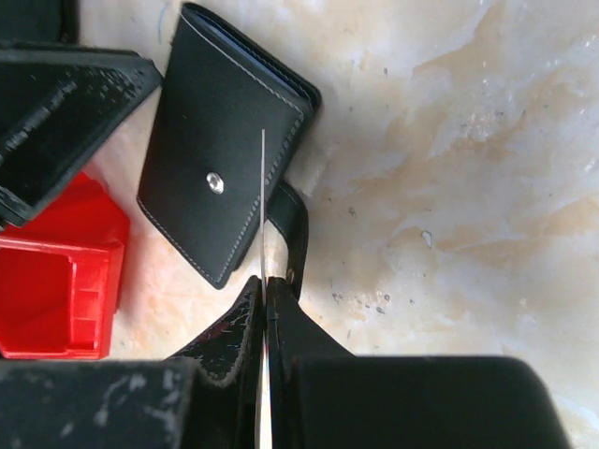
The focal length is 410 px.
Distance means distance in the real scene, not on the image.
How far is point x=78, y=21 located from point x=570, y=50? 245 mm.
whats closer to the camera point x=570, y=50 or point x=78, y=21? Point x=570, y=50.
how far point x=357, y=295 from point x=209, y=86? 105 mm.
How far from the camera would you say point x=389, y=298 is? 164 mm.
